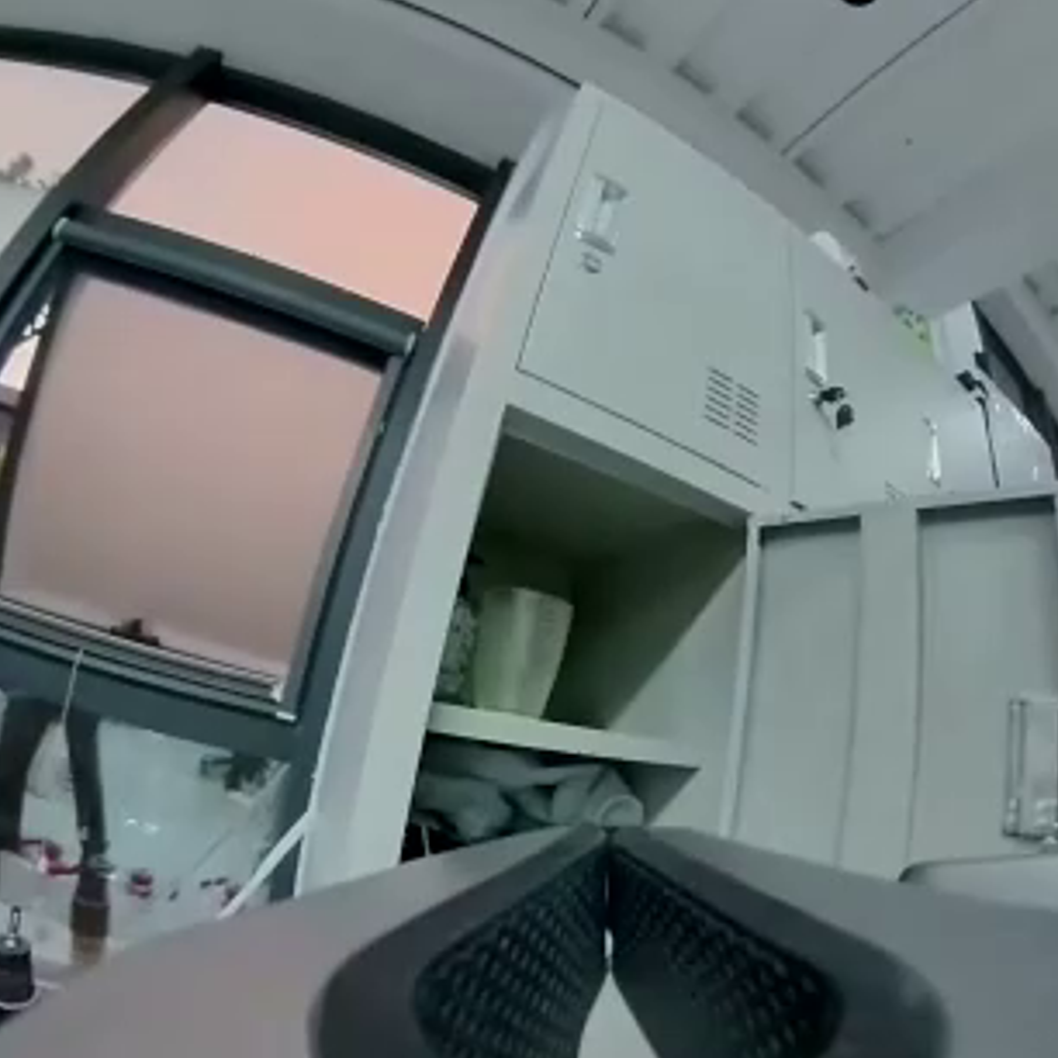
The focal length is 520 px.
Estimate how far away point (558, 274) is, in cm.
40.2
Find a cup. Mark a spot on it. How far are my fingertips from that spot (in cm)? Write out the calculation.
Where the fingertips would meet: pixel (624, 817), depth ≈ 11.0 cm
Cup: pixel (516, 648), depth ≈ 41.4 cm
Ahead = object depth − fingertip depth = 41.4 − 11.0 = 30.4 cm
Right of the fingertips ≈ -6.5 cm
Down from the fingertips ≈ 0.4 cm
Straight-line distance = √(ahead² + right² + down²) = √(30.4² + (-6.5)² + 0.4²) = 31.1 cm
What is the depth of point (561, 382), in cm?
38.4
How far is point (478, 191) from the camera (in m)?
1.275
